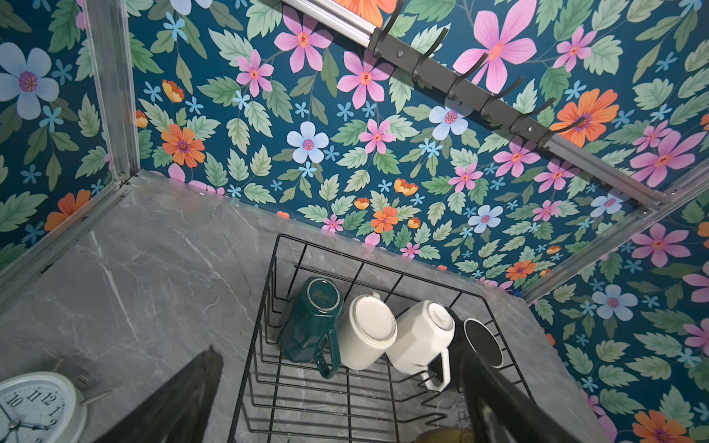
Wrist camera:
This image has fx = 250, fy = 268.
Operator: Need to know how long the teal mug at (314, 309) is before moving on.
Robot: It comes to about 4.9 in.
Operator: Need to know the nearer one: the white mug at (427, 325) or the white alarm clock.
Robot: Going with the white alarm clock.
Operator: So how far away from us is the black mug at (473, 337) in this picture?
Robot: Depth: 16.5 in.
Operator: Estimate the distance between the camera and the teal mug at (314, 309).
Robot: The depth is 12.5 in.
